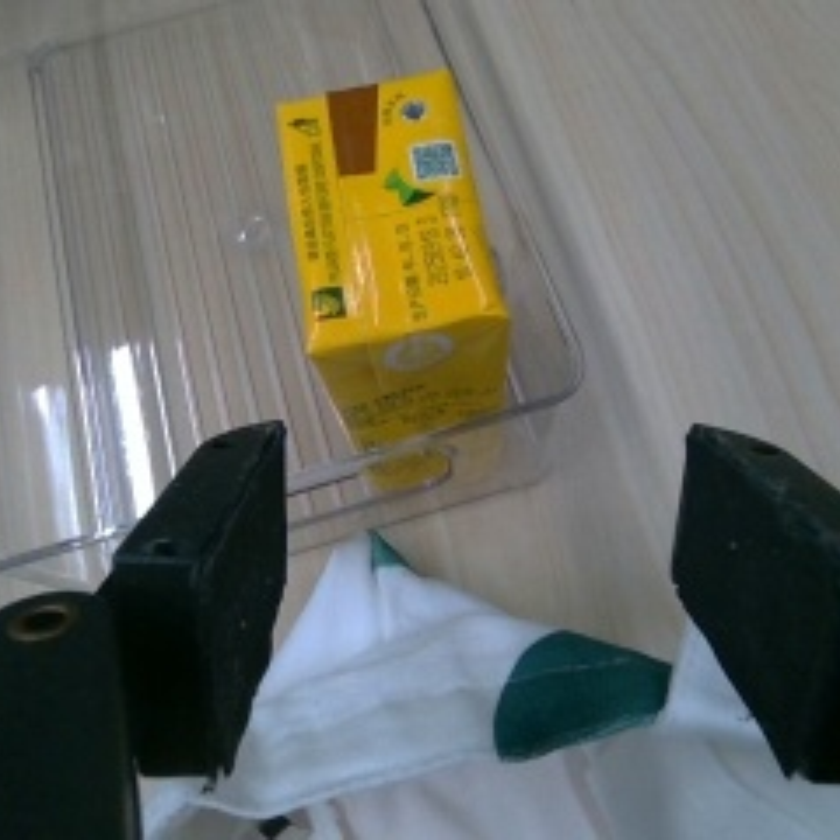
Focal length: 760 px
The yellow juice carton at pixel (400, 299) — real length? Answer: 8.0 centimetres.
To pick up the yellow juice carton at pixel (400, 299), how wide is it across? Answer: 3.7 centimetres.
